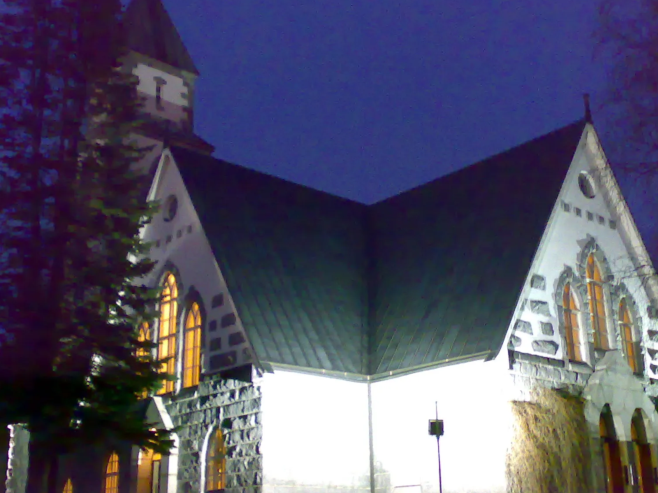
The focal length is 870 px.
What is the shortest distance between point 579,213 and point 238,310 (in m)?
9.70

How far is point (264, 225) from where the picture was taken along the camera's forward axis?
24.6 m

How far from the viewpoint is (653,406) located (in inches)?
913

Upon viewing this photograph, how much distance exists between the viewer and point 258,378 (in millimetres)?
20498

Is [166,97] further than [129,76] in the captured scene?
Yes

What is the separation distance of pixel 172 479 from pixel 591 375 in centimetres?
1115

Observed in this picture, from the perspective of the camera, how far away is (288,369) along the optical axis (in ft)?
68.0

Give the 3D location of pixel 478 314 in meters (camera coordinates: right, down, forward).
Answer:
(3.63, 1.64, 20.95)

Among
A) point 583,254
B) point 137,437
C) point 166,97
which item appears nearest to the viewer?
point 137,437

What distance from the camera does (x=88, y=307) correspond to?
17.7 meters

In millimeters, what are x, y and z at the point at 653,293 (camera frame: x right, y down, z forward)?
(9538, 1382, 25289)

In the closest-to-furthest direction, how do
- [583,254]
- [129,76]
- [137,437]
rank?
[137,437]
[129,76]
[583,254]

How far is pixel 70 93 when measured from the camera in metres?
18.4

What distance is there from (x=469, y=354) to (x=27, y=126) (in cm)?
1086

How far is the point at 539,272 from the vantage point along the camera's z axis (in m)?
21.7

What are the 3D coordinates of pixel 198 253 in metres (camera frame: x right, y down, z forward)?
(-3.46, 0.19, 23.17)

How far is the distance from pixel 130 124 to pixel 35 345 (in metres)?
5.42

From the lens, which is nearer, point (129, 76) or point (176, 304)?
point (129, 76)

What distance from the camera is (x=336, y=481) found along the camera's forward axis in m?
21.1

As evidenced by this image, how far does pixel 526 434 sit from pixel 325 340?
5572mm

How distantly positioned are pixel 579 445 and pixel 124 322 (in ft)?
36.4

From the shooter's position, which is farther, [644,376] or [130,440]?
[644,376]

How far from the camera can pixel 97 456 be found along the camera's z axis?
84.2ft
